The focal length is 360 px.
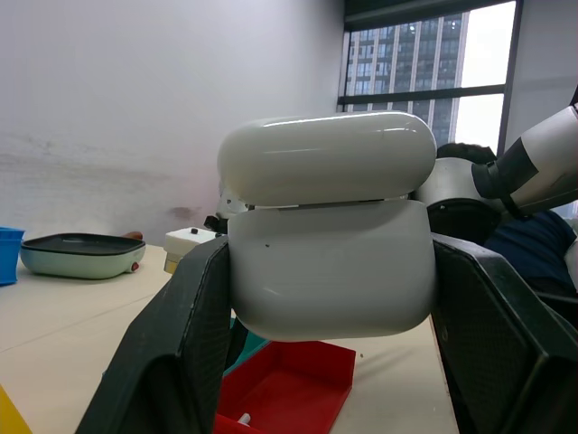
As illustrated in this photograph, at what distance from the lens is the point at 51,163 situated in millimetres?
835

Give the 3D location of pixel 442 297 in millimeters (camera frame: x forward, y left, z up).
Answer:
(85, -38, -19)

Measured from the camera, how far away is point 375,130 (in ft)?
0.257

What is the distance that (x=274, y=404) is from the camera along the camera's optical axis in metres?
0.294

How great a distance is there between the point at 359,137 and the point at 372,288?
0.113 ft

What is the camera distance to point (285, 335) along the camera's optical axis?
0.087 metres

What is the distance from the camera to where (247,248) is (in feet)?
0.291

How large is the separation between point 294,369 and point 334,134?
0.990 ft

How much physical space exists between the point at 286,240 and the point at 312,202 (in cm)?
1.1

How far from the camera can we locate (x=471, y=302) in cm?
7.2

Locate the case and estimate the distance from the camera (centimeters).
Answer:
[330,244], 8.7 centimeters

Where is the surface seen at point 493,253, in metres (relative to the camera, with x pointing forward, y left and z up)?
(0.075, -0.044, -0.007)

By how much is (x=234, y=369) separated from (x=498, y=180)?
0.270 m

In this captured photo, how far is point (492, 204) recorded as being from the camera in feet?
0.974

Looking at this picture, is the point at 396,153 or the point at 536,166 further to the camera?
the point at 536,166

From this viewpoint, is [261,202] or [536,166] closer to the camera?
[261,202]

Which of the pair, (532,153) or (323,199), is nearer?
(323,199)

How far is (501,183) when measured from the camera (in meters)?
0.297
